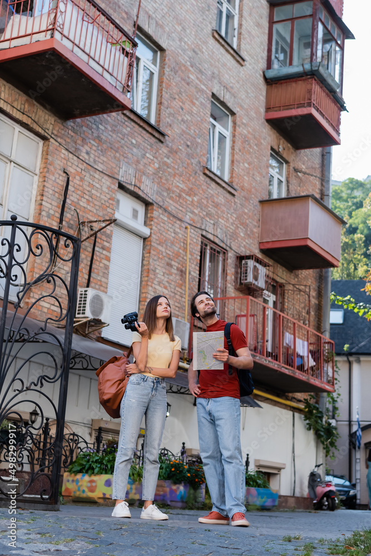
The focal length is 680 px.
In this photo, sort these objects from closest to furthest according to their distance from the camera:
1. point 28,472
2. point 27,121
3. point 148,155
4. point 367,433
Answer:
point 28,472, point 27,121, point 148,155, point 367,433

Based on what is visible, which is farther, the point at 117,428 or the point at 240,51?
the point at 240,51

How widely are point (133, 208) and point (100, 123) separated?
1.73 metres

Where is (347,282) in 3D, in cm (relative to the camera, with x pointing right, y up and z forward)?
(1007, -29, 4238)

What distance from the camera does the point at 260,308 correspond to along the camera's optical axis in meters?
16.5

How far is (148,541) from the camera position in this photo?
4062 millimetres

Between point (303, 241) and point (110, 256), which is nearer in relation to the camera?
point (110, 256)

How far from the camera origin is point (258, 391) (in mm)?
16141

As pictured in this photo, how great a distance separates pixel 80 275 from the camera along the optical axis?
11.0 metres

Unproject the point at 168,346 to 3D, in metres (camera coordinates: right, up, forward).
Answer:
(-0.14, -0.59, 5.89)

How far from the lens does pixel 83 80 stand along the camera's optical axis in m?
10.1

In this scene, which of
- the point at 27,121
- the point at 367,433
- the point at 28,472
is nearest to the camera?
the point at 28,472

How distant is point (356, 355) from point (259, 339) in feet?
68.0

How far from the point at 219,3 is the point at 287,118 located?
329cm

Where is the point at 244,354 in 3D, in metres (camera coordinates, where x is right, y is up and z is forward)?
(0.51, -0.66, 5.83)

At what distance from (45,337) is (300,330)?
35.2 ft

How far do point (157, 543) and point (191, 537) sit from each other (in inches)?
17.2

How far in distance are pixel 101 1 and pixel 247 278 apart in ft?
22.2

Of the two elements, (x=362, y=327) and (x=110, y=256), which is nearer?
(x=110, y=256)

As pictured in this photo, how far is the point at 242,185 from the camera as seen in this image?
1628 centimetres

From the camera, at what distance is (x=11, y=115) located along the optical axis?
32.9 ft

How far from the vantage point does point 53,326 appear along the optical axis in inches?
399

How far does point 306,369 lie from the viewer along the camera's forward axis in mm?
16734
